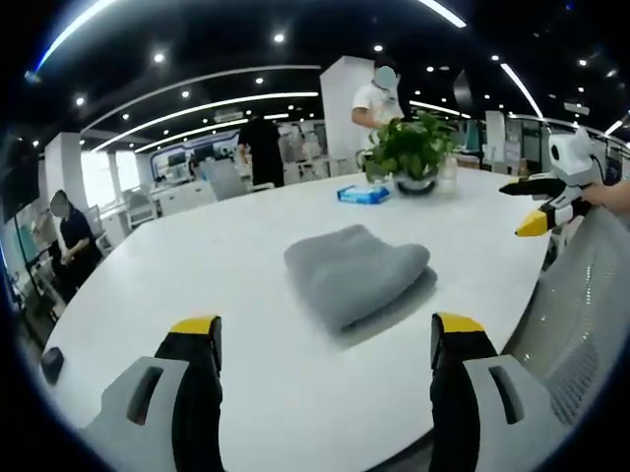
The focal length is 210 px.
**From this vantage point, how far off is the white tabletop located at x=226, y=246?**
0.47 m

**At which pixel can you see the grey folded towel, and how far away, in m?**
x=355, y=273, 0.27 m

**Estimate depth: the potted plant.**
0.62 m

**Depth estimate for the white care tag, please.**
not in frame

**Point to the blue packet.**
x=360, y=195

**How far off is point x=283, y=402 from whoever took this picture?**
0.14 m

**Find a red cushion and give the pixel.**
not found

